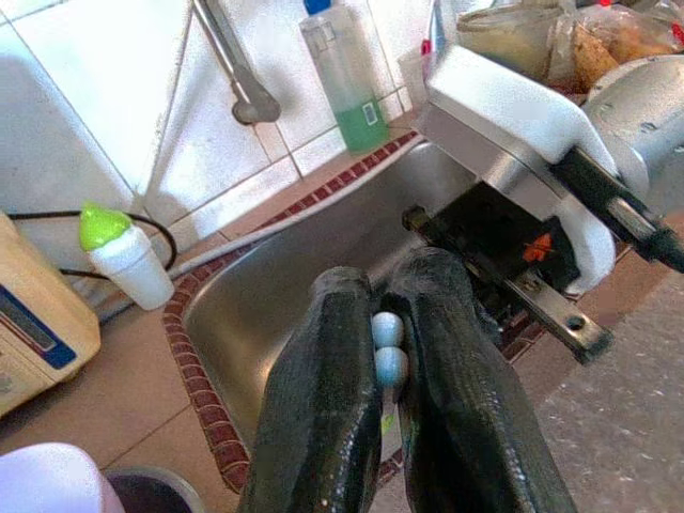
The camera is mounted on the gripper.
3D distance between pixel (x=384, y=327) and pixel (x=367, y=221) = 0.462 m
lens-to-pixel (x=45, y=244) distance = 0.441 m
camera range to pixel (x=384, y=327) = 0.079 m
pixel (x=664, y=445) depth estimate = 0.172 m
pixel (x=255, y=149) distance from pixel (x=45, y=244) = 0.256 m
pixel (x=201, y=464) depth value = 0.249 m
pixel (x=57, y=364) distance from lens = 0.335 m
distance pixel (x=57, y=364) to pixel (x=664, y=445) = 0.393 m
